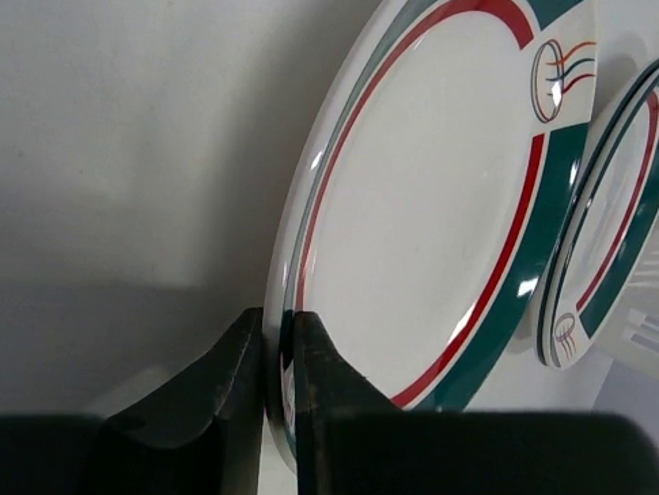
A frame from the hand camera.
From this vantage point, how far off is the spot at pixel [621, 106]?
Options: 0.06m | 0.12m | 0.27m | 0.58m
0.27m
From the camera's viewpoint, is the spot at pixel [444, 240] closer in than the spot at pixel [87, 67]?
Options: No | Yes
No
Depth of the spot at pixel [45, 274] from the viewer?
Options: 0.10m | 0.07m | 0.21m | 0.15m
0.10m
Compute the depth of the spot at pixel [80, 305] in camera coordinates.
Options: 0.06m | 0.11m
0.11m
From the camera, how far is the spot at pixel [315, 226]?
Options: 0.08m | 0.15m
0.15m
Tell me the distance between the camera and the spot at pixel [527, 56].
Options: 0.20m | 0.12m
0.20m
